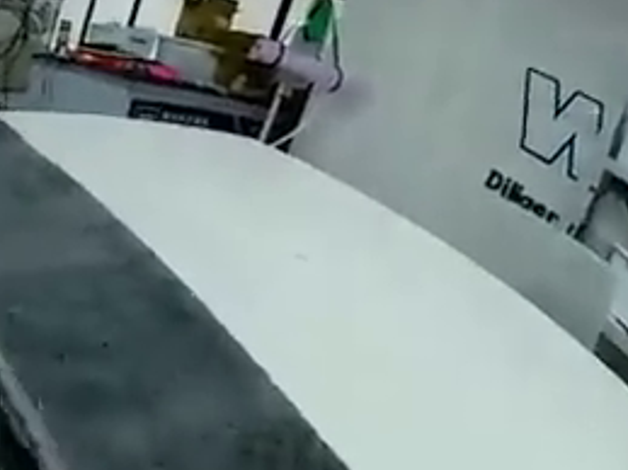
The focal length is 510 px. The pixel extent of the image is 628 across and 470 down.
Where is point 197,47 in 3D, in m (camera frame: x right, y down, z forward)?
(-0.611, -1.166, 2.885)

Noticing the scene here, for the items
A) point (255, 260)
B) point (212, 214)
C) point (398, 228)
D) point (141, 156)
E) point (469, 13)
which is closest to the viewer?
point (255, 260)

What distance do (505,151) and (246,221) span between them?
2.270 metres

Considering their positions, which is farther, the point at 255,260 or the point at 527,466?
the point at 255,260

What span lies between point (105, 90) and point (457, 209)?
6.216 feet

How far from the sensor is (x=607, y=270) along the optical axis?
1.424 metres

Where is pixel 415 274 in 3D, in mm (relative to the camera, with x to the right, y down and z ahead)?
(151, 53, 751)

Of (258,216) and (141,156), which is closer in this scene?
(258,216)

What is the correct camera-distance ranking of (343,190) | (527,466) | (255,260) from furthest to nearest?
(343,190)
(255,260)
(527,466)

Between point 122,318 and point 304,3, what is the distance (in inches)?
163.02

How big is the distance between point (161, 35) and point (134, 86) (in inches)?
33.91

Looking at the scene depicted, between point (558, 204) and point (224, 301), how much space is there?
2428 millimetres

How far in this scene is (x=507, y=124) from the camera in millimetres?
2560

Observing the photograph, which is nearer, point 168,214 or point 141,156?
point 168,214

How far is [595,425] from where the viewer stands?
559mm

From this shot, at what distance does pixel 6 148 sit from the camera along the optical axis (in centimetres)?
52.5

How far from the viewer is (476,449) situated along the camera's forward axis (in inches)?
14.28

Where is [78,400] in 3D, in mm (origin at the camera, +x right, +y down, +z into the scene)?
(-111, 76, 213)

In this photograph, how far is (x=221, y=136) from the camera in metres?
1.297

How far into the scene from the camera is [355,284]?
58.1 centimetres

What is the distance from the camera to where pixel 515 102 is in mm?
2529

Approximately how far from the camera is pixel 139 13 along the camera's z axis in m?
5.021

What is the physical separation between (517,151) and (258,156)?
184.1 cm
